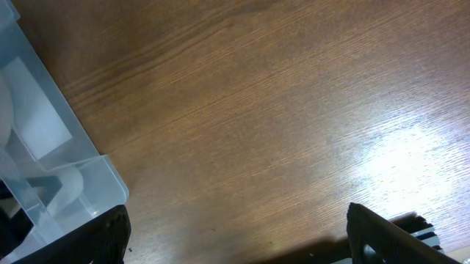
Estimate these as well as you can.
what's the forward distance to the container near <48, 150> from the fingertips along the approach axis 21.8 cm
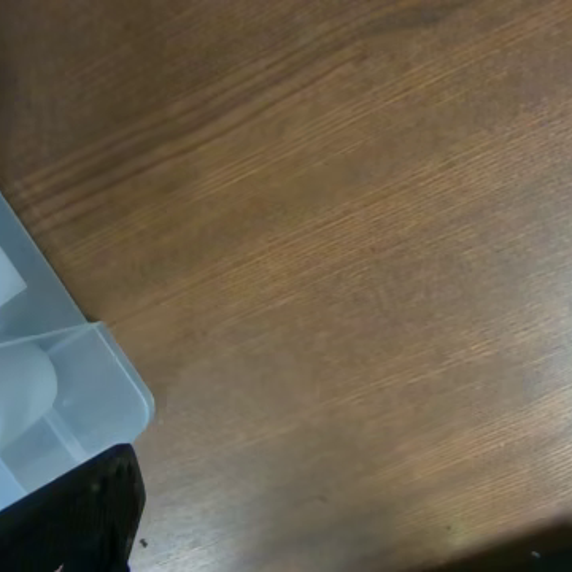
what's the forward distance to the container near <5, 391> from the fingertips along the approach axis 15.5 cm
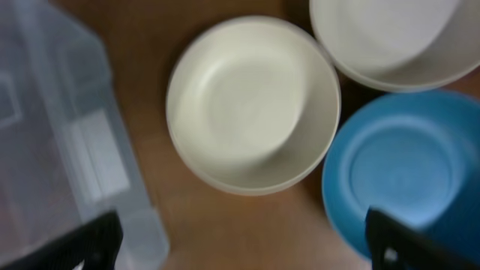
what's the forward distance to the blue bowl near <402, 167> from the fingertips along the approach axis 18.7 cm
